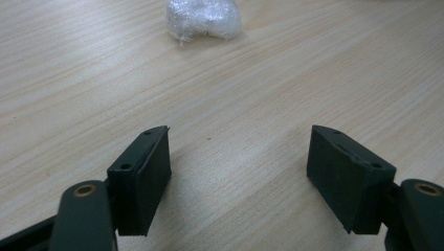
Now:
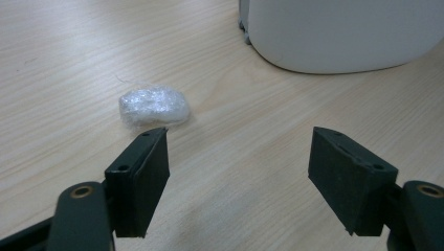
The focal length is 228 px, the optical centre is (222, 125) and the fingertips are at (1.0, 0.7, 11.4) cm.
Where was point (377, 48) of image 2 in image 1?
out of view
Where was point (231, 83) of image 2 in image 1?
[281, 2]
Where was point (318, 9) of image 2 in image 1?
out of view
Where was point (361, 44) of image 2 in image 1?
out of view
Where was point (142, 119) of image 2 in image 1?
[193, 27]
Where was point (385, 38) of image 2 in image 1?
out of view
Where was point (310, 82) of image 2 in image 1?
[368, 3]
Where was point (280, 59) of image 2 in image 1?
out of view
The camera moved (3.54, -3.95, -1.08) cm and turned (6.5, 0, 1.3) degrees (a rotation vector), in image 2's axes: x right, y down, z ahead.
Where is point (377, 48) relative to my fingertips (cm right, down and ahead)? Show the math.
Match in image 1: out of view, so can't triangulate
Depth ≈ 17.7 cm
Right of the camera ≈ 12.2 cm
Down from the camera ≈ -6.1 cm
From the fingertips = (right, down, depth) − fingertips = (12.2, -6.1, 17.7) − (1.0, 0.7, 11.4) = (11.2, -6.8, 6.3) cm
Between the fingers? no
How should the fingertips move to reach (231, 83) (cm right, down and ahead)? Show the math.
Match in image 1: (281, 2)
Lens distortion: small
With the camera's turn undone = (281, 2) rotated by (-6.5, 0, -1.3) degrees = (276, 32)
Parallax in y = 32 − 83 = -51 px
Pixels from centre = 32 − 125 = -93 px
Depth = (focal length × move down − pixels from centre × move ahead) / parallax = (228 × (-3.95) − (-93) × (-1.08)) / (-51) = (-900.6 − 100.44) / (-51) = -1001.04 / (-51) = 19.6 cm
Right of the camera = (x − centre x) × depth / focal length = (231 − 222) × 19.6 / 228 = 0.8 cm
Down from the camera = (y − centre y) × depth / focal length = (83 − 125) × 19.6 / 228 = -3.6 cm
From the fingertips = (right, down, depth) − fingertips = (0.8, -3.6, 19.6) − (1.0, 0.7, 11.4) = (-0.2, -4.3, 8.2) cm
Between the fingers? no
